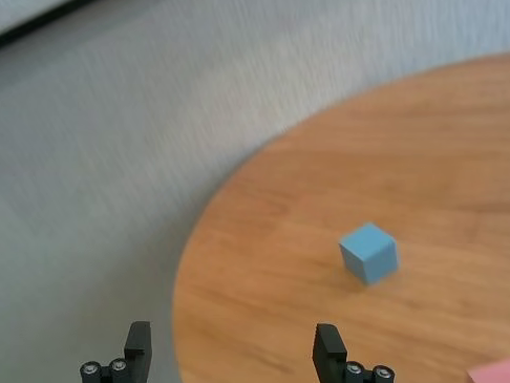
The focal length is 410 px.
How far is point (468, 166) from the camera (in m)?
0.382
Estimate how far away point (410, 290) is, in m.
0.306
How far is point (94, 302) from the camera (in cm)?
57.8
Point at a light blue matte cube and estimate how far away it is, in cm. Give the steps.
Position in the image: (369, 252)
Edge pixels: (346, 267), (393, 240)
Span in the image = √((393 - 346)² + (267 - 240)²) = 54 px
Real span ≈ 4.3 cm
Distance = focal length · real span / span in the image = 410 · 4.3 / 54 = 32.6 cm
